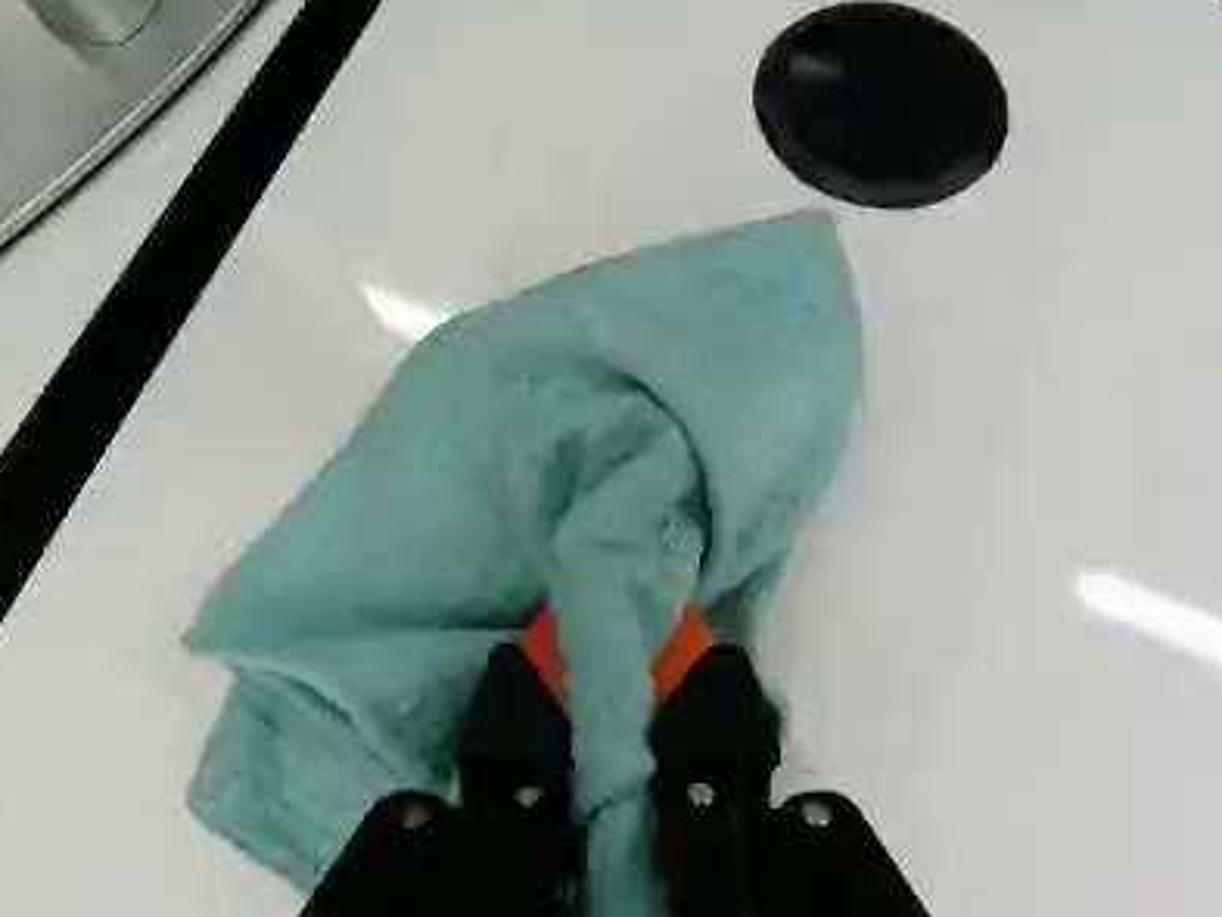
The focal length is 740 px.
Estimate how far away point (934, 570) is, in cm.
21.7
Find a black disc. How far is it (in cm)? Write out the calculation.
Pixel: (881, 101)
Endpoints: (754, 105), (1005, 105)
Size in pixels = 1005 - 754 = 251 px
Real size ≈ 8.9 cm
Depth = focal length · real size / size in pixels = 740 · 8.9 / 251 = 26.2 cm
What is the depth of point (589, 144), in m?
0.258
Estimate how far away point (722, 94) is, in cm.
26.4
